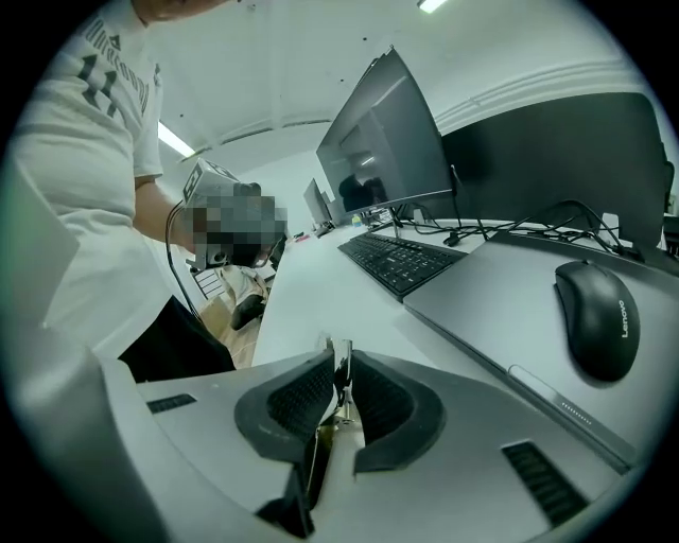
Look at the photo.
How far does the camera sit from the spot at <323, 328>? In centimetres, please.
It's about 22.6 centimetres away.
Need to know the nearer one: the spot at <411, 266> or the spot at <396, 155>.
The spot at <411, 266> is closest.
Give the range difference of the spot at <347, 279> relative to the spot at <490, 302>. In centimetres, please.
Roughly 22.5 centimetres.
